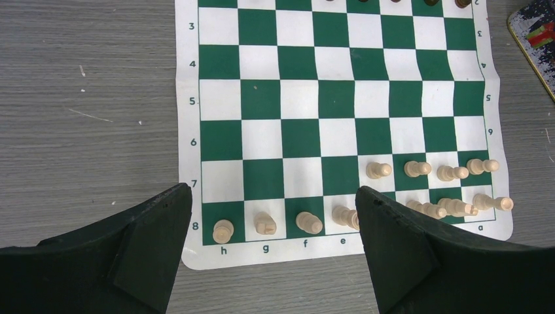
[request] From the camera, how far is the spot at pixel (482, 119), in cm? Digits only.
[reply] 30.0
[request] So how far is the spot at pixel (80, 212) from the spot at pixel (457, 38), in cm? Digits only.
[reply] 40.8
[request] What's the range from the camera to the spot at pixel (497, 133), in cm? Digits only.
[reply] 30.1
[request] which is deeper the spot at pixel (80, 212) or the spot at pixel (509, 171)
[reply] spot at pixel (509, 171)
[request] I'd like the distance from the camera to the spot at pixel (457, 38). In cm, please. Digits only.
[reply] 30.4
[request] How far off is the spot at pixel (482, 119) from the spot at pixel (509, 171), in cm? Digits only.
[reply] 6.3
